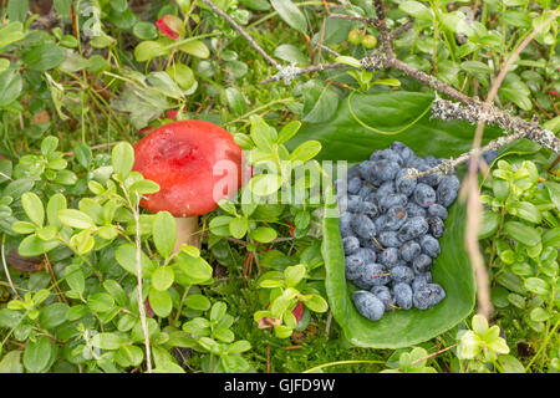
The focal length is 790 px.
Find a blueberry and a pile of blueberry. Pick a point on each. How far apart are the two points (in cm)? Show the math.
Blueberry: at (428, 296), depth ≈ 30.4 cm
Pile of blueberry: at (393, 230), depth ≈ 31.3 cm
Offset in the image plane ≈ 2.8 cm
Depth offset = 31.3 − 30.4 = 0.9 cm
Straight-line distance = √(offset in the image plane² + depth offset²) = √(2.8² + 0.9²) = 2.9 cm
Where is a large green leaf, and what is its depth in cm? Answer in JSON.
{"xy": [452, 256], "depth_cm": 30.6}
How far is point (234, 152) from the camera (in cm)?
31.9
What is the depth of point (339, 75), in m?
0.347
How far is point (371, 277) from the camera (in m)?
0.308
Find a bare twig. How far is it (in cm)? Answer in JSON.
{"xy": [140, 286], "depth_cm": 27.9}
